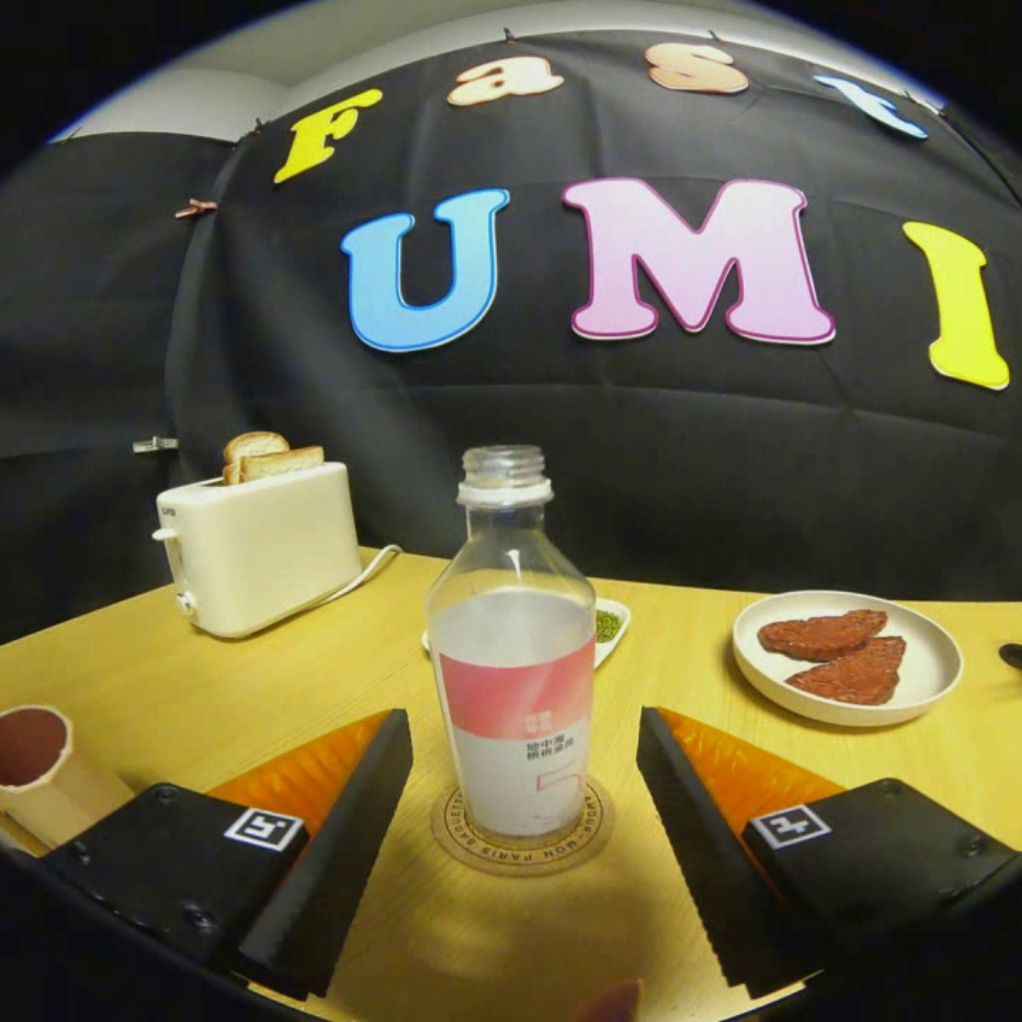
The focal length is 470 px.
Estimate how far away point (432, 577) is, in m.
0.562
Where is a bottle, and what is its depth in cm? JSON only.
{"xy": [508, 646], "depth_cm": 12.3}
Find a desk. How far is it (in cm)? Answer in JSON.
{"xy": [278, 697], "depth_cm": 30.6}
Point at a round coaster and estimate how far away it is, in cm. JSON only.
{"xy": [525, 853], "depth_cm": 14.4}
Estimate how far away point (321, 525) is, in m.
0.485
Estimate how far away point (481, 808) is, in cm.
14.8
